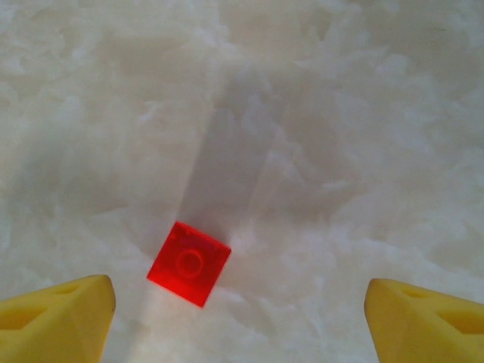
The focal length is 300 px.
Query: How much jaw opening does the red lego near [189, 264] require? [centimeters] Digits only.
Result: 3.1
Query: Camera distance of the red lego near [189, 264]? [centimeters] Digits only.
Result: 14.7
